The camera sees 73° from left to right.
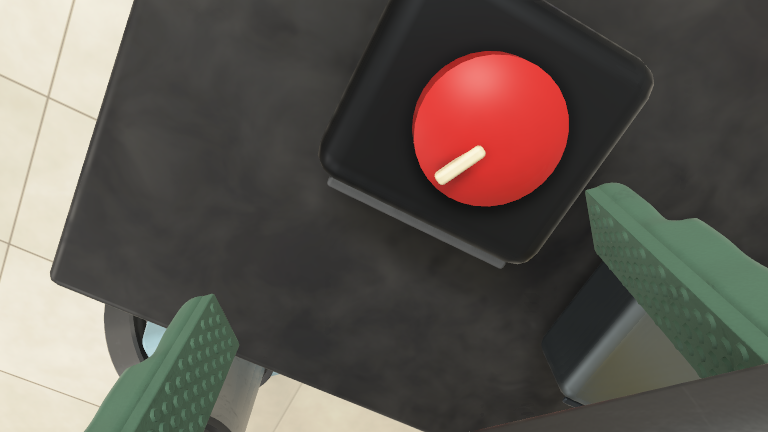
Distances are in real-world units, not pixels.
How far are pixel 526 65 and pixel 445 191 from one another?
64 millimetres

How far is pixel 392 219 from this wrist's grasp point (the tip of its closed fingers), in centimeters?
18.0

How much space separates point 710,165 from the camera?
1.041 feet

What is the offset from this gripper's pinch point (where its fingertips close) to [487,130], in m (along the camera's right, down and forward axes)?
(0.038, -0.052, 0.064)

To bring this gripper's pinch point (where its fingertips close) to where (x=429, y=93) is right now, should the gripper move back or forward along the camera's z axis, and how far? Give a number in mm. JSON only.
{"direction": "forward", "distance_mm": 67}

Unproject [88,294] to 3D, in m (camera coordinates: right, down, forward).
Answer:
(-0.203, 0.054, 0.354)

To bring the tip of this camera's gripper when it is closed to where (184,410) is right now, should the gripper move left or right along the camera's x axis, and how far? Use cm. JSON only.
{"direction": "left", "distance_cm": 5.2}

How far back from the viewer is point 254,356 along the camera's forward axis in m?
0.374

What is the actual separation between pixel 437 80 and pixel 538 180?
2.53 inches

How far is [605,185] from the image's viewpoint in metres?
0.138

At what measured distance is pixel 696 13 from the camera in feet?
0.928

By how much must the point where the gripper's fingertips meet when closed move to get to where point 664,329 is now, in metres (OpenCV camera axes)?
(0.055, 0.008, -0.041)

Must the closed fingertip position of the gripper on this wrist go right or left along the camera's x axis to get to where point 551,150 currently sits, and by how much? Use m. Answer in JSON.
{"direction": "right", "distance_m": 0.068}

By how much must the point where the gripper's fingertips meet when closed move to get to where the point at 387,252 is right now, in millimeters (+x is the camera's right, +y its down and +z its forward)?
(-3, 8, 189)

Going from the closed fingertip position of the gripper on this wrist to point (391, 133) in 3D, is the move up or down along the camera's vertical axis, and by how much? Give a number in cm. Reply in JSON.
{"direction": "up", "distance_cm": 5.5}

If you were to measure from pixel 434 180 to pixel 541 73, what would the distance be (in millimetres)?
64

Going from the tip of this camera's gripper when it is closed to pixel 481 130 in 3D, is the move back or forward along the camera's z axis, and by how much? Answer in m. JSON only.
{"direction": "forward", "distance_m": 0.064}

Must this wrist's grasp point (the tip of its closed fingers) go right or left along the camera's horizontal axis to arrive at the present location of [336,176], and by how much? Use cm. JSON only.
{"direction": "left", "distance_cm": 2.9}

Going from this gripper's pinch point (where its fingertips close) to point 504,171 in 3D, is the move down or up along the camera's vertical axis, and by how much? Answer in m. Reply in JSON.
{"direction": "up", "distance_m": 0.036}

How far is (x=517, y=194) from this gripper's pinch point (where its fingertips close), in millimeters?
104
